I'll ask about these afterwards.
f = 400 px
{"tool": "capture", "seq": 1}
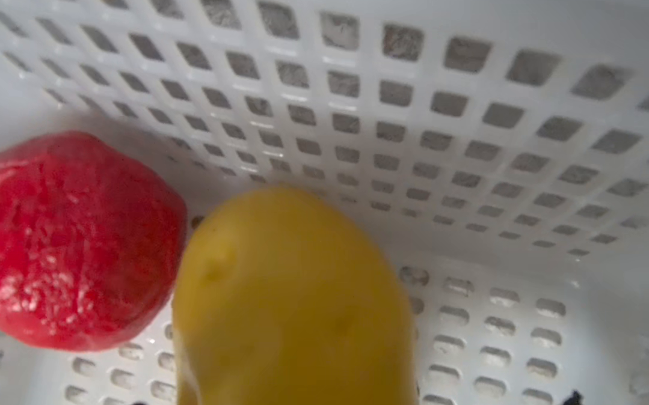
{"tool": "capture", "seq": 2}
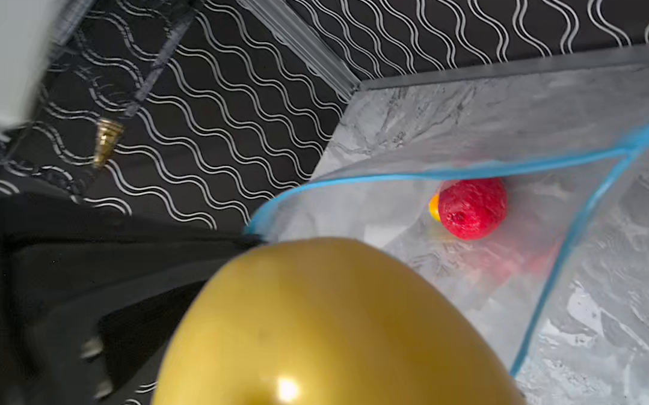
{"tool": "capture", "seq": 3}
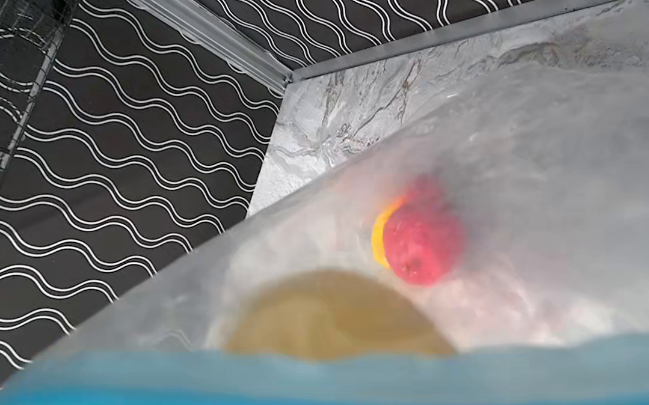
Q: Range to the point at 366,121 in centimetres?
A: 46.7 cm
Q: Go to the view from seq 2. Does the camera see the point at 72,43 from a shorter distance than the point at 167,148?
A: Yes
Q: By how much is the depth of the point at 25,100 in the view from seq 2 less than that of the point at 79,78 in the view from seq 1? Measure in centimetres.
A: 2.2 cm
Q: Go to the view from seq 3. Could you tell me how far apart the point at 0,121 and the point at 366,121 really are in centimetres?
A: 41.9 cm
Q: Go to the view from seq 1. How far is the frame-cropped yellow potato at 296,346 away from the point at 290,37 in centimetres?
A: 5.7 cm
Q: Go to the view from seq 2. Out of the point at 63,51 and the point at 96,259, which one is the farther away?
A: The point at 63,51
